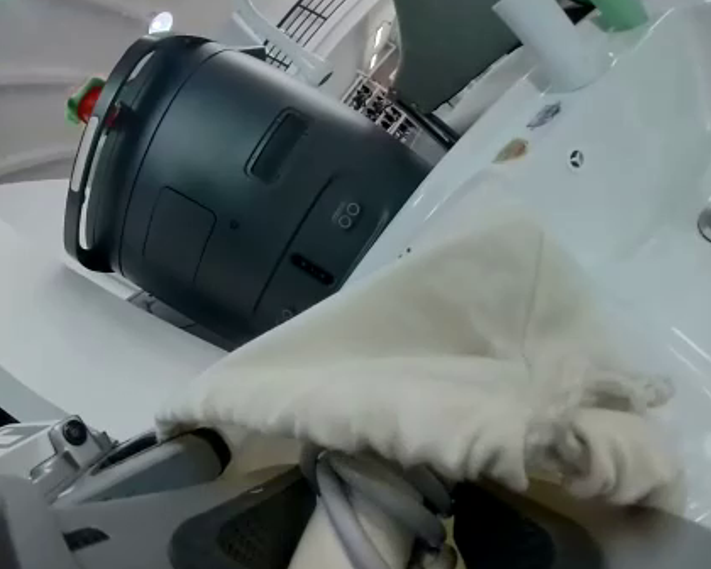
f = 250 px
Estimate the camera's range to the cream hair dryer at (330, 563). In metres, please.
0.047 metres
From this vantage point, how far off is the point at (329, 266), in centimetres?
47.9 centimetres
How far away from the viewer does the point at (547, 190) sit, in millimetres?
186 millimetres
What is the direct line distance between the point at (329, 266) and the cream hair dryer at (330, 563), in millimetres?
448 millimetres
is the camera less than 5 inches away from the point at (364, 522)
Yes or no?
yes
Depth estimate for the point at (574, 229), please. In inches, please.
6.2 inches
